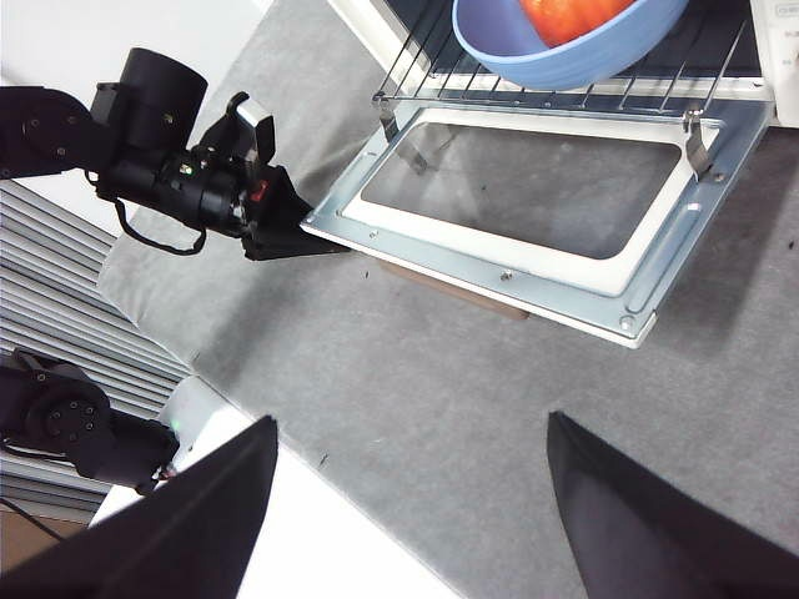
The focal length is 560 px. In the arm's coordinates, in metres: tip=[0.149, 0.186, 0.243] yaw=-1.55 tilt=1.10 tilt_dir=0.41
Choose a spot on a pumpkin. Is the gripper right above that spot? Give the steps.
Pumpkin: at (562, 21)
Spot straight below the gripper: (680, 570)
Gap right in the image ≈ 0.035 m (measured parallel to the ground, though from here the point appears left of the landing spot)
Gap up in the image ≈ 0.257 m
Image right, in the arm's axes = (cos(yaw), sin(yaw)) = (cos(-1.55), sin(-1.55)) = (0.021, -1.000)
Image up, in the arm's axes = (-sin(yaw), cos(yaw)) = (1.000, 0.021)
Move = gap right * image right + gap up * image up = 0.035 * (0.021, -1.000) + 0.257 * (1.000, 0.021) = (0.258, -0.030) m
Target = tip + move = (0.149, 0.186) + (0.258, -0.030) = (0.407, 0.156) m
Length of the move = sqrt(0.258^2 + (-0.030)^2) = 0.260 m
Lined up (within 0.02 m)? 0.260 >= 0.02, so no
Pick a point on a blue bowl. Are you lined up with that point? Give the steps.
Blue bowl: at (495, 30)
Spot straight below the gripper: (680, 570)
Gap right in the image ≈ -0.002 m
Gap up in the image ≈ 0.278 m
Image right, in the arm's axes = (cos(yaw), sin(yaw)) = (cos(-1.55), sin(-1.55)) = (0.021, -1.000)
Image up, in the arm's axes = (-sin(yaw), cos(yaw)) = (1.000, 0.021)
Move = gap right * image right + gap up * image up = -0.002 * (0.021, -1.000) + 0.278 * (1.000, 0.021) = (0.278, 0.008) m
Target = tip + move = (0.149, 0.186) + (0.278, 0.008) = (0.427, 0.194) m
Length of the move = sqrt(0.278^2 + 0.008^2) = 0.278 m
Lined up (within 0.02 m)? 0.278 >= 0.02, so no
